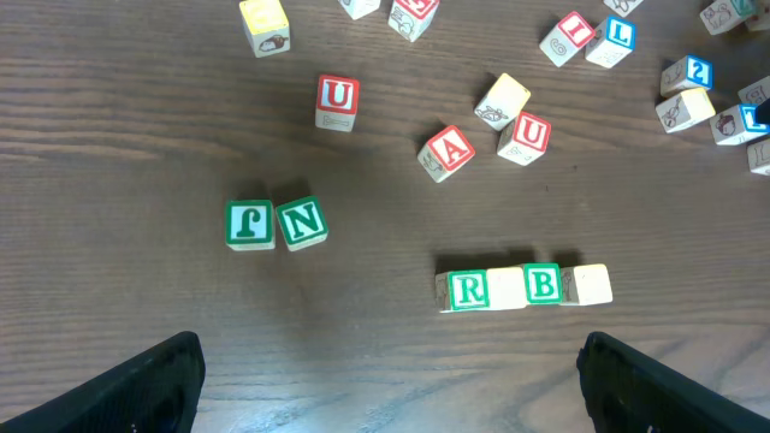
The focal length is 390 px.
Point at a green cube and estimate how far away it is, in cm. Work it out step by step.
Pixel: (301, 214)
Opposite edges: (295, 200), (310, 244)
Size in pixels = √((310 - 295)² + (244 - 200)²) = 46 px
True size ≈ 3.1 cm
Depth = focal length · true size / size in pixels = 390 · 3.1 / 46 = 26.3 cm
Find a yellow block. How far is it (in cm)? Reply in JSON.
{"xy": [268, 19], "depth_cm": 29.6}
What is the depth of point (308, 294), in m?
0.29
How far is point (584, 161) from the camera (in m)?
0.36
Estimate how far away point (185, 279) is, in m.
0.27
